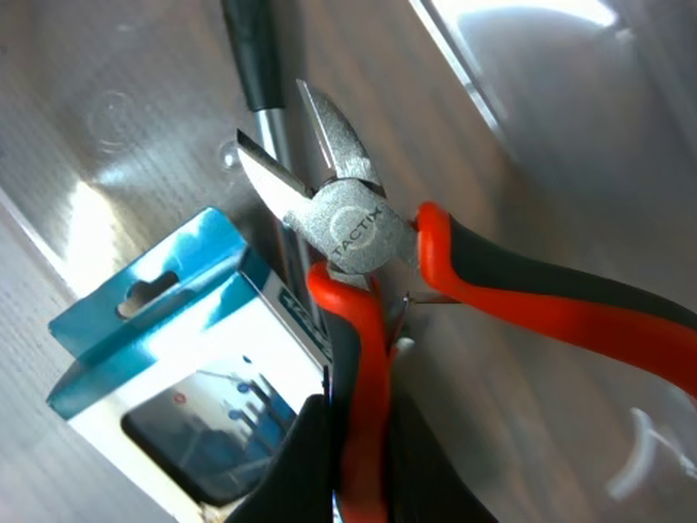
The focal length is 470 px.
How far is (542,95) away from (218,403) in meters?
0.14

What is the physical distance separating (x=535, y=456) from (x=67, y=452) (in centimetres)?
19.1

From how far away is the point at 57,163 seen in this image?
168 mm

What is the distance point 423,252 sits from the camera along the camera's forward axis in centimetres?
7.8

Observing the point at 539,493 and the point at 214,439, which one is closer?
the point at 214,439

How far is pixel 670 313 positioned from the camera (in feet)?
0.27

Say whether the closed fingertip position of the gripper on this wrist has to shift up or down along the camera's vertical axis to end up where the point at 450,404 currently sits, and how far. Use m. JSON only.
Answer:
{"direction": "down", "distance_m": 0.022}

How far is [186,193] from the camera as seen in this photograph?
6.67 inches

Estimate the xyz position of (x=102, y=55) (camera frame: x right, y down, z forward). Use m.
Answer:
(-0.084, -0.070, 0.160)

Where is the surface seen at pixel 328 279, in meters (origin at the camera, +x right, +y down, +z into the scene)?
(-0.003, 0.003, 0.082)

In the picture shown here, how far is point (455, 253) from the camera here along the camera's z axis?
80 millimetres

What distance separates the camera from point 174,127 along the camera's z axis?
0.540 feet

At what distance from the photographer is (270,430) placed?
0.463 feet

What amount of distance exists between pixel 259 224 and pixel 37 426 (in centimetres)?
12.5

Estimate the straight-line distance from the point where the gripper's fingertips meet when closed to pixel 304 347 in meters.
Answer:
0.04

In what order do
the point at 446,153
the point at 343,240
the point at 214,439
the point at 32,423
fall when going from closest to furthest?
the point at 343,240
the point at 214,439
the point at 446,153
the point at 32,423

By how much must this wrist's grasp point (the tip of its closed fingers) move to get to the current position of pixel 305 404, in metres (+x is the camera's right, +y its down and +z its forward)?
(-0.009, -0.008, -0.009)

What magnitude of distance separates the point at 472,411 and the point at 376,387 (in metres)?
0.12

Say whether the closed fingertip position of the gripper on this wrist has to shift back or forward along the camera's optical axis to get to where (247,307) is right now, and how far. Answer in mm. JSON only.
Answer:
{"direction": "forward", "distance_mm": 33}

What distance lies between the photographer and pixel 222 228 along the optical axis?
0.438ft

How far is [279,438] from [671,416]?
0.15 metres

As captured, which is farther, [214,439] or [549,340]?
[549,340]

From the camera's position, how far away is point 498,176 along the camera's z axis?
165 mm

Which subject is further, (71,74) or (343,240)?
(71,74)

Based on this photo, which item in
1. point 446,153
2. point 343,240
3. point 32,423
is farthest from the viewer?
point 32,423

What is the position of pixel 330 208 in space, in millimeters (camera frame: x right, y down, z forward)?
(-3, -9, 79)

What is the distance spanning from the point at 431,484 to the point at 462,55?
14.1 centimetres
